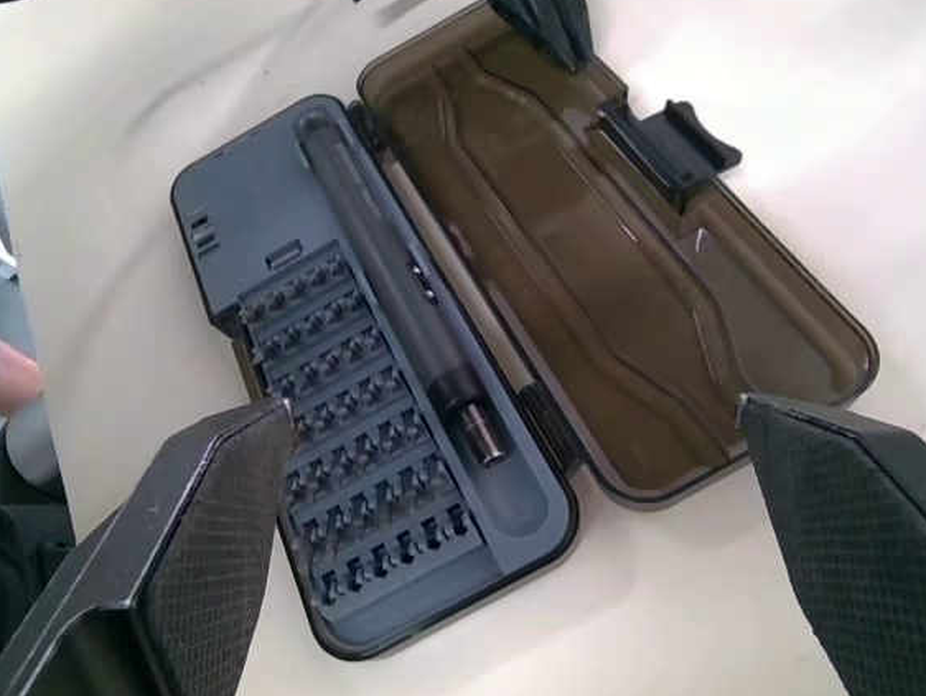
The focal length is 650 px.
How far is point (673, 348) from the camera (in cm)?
19.1
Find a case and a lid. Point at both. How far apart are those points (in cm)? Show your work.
Case: pixel (613, 296), depth ≈ 20.4 cm
Lid: pixel (650, 300), depth ≈ 20.0 cm
Gap across the image ≈ 1.0 cm
Depth gap = 20.4 - 20.0 = 0.4 cm
Straight-line distance = sqrt(gap across the image^2 + depth gap^2) = sqrt(1.0^2 + 0.4^2) = 1.1 cm
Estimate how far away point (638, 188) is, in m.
0.218
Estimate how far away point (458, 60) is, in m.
0.264
